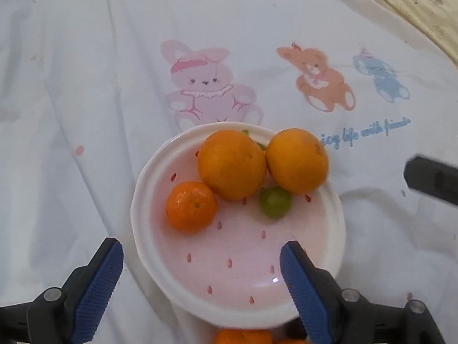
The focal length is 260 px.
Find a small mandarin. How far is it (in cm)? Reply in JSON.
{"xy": [191, 206], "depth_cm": 19.7}
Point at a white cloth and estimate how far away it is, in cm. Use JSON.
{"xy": [75, 118], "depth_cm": 24.5}
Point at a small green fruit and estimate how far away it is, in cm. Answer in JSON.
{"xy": [275, 202], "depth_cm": 22.7}
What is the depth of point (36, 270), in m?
0.166
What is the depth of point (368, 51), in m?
0.380
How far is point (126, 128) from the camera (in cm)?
25.0
